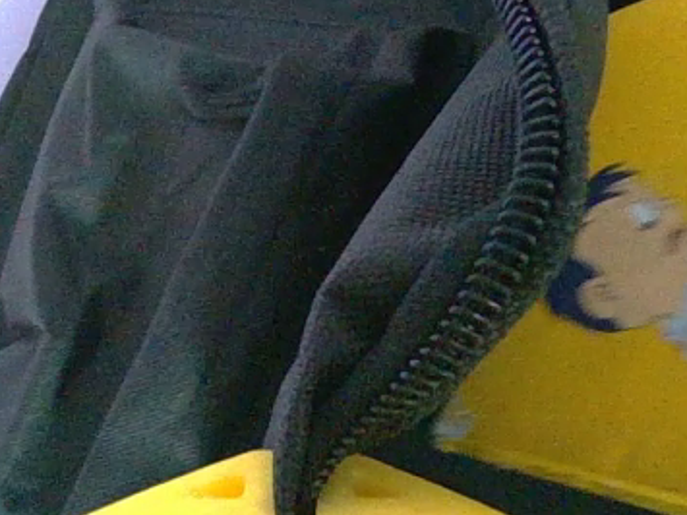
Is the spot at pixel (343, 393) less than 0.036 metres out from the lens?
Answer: No.
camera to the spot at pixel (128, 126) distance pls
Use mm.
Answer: 299 millimetres.
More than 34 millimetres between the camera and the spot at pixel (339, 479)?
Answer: Yes.
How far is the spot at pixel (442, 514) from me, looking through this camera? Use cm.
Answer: 7.6 centimetres.
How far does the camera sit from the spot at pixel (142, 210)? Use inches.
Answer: 11.4 inches.
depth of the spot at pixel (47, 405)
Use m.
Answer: 0.263 metres.
